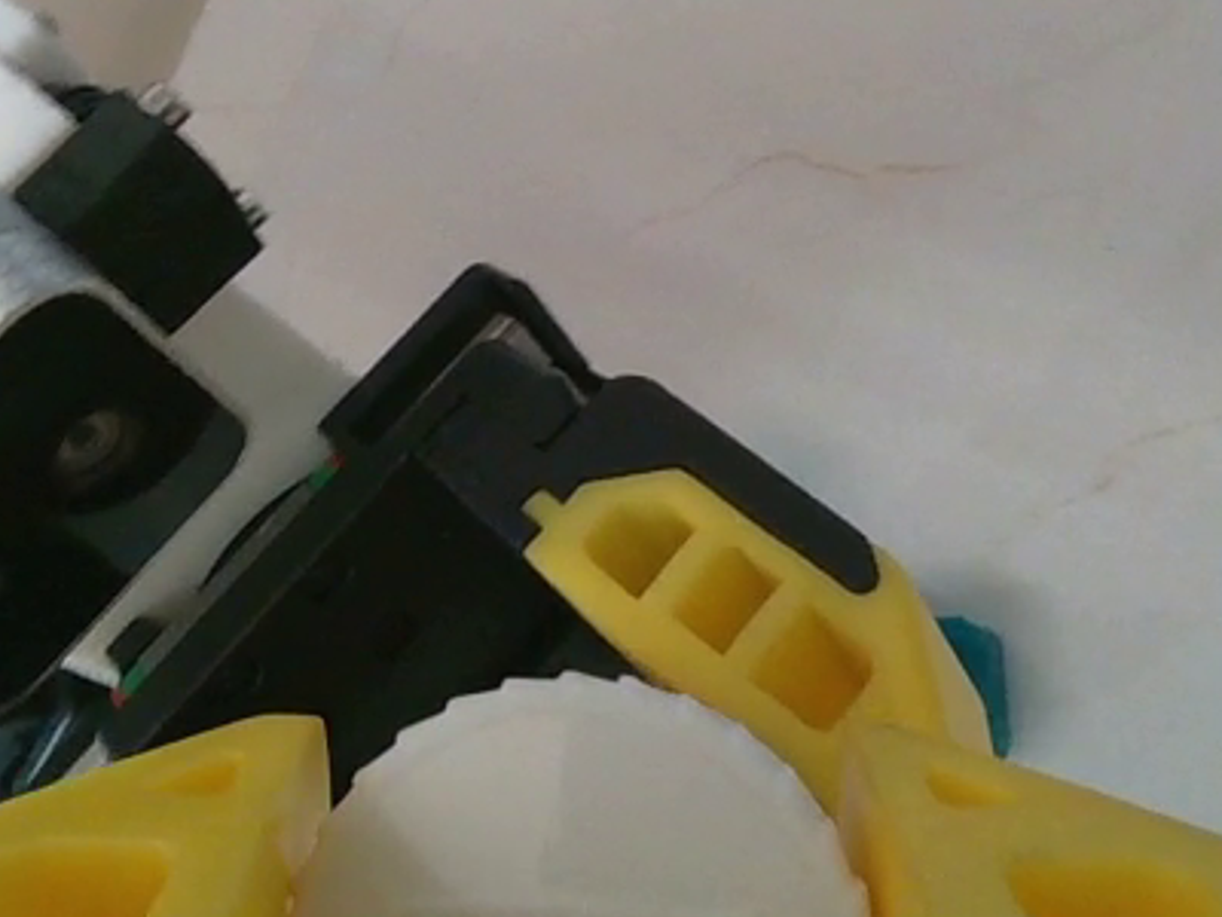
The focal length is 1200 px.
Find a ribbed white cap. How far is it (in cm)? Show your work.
Location: (572, 884)
Edge pixels: (303, 880), (853, 880)
Size in pixels = 853 − 303 = 550 px
Actual size ≈ 3.6 cm
Depth = focal length × actual size ÷ size in pixels = 1200 × 3.6 ÷ 550 = 7.9 cm
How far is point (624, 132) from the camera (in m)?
0.461
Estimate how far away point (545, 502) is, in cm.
13.9
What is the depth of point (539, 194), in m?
0.481
